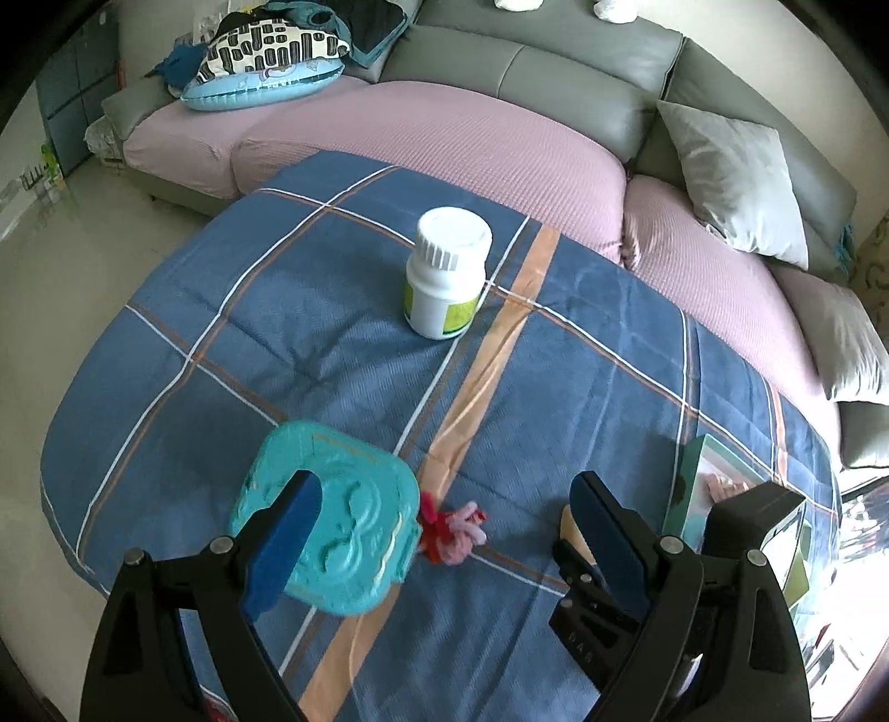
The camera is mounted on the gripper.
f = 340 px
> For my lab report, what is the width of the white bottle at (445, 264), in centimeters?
About 5.5 cm, judging by the image.
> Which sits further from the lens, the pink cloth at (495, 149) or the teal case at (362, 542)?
The pink cloth is the more distant one.
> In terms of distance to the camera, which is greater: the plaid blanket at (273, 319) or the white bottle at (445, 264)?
The plaid blanket is deeper.
